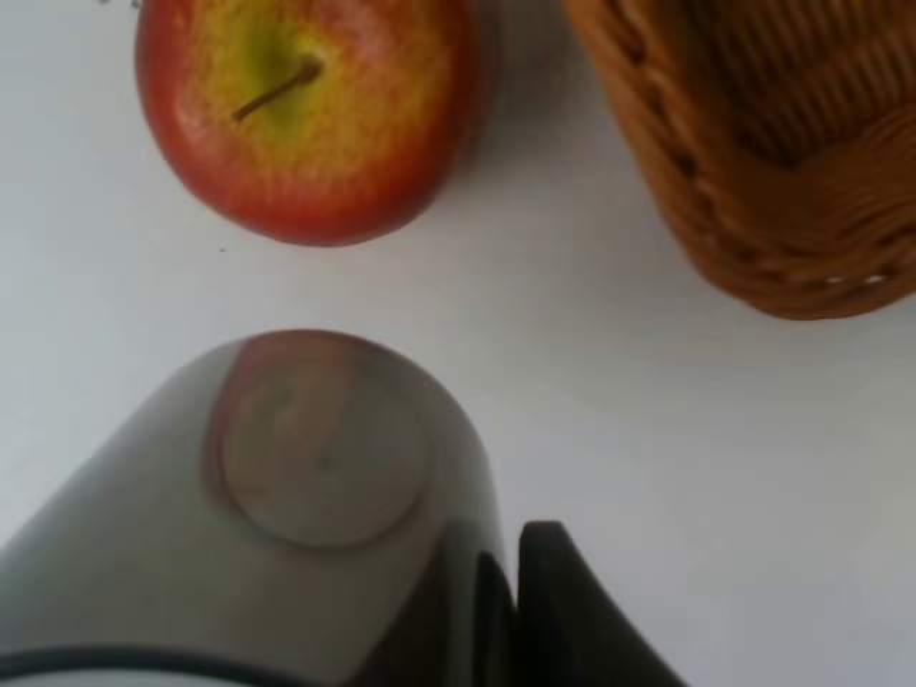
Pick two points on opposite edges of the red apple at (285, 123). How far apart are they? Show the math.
True span ≈ 7.0 cm
Edges: (149, 123), (468, 123)
Span in the image = 468 − 149 = 319 px
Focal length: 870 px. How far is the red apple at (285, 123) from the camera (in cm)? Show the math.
Depth = focal length × true span ÷ span in the image = 870 × 7.0 ÷ 319 = 19.1 cm
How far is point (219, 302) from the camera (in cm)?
26.6
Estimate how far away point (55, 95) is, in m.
0.259
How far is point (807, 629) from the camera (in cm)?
27.5
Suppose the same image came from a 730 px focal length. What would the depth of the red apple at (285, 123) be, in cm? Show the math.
Depth = focal length × true span ÷ span in the image = 730 × 7.0 ÷ 319 = 16.0 cm
